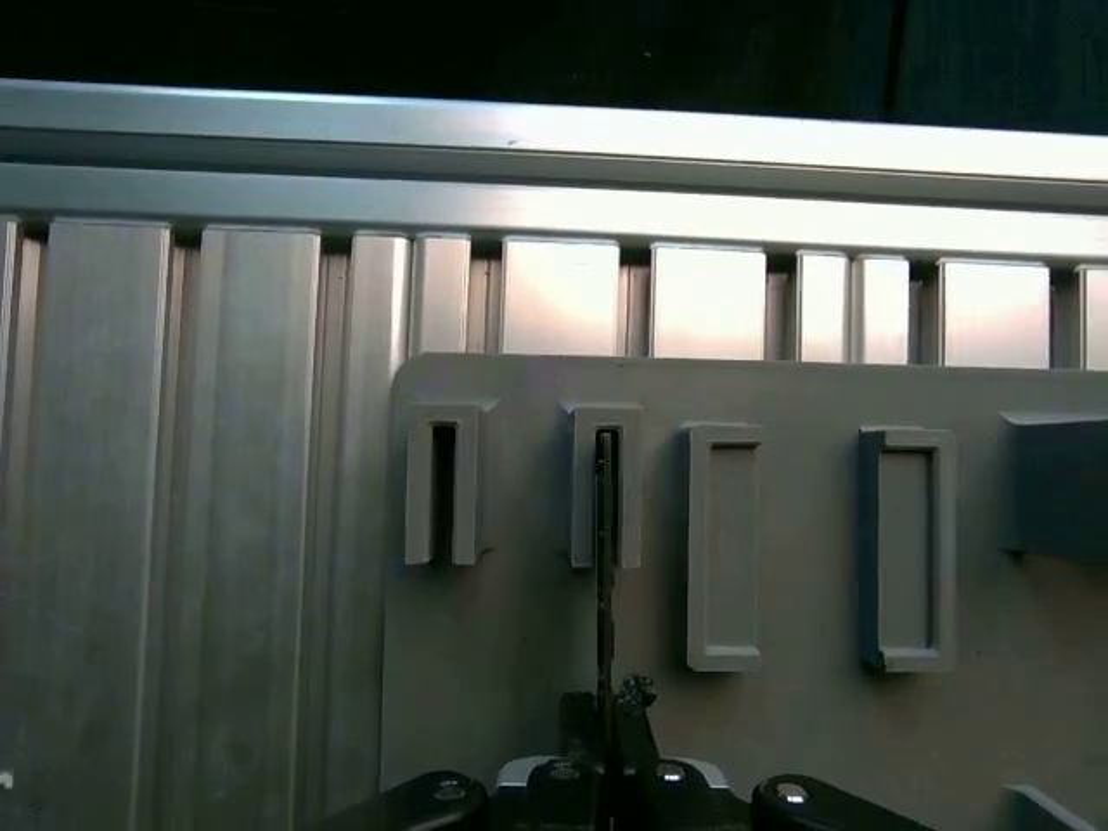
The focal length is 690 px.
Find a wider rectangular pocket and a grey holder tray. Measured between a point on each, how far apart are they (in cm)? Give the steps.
Wider rectangular pocket: pixel (722, 546), depth ~ 16.5 cm
Grey holder tray: pixel (521, 695), depth ~ 17.0 cm
Gap across the image ~ 6.2 cm
Depth gap = 17.0 - 16.5 = 0.5 cm
Total distance = sqrt(gap across the image**2 + depth gap**2) = sqrt(6.2**2 + 0.5**2) = 6.2 cm
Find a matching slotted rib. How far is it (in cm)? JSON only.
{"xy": [445, 494], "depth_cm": 16.0}
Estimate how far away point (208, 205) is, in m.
0.176
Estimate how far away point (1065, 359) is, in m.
0.186
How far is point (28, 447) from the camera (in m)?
0.173
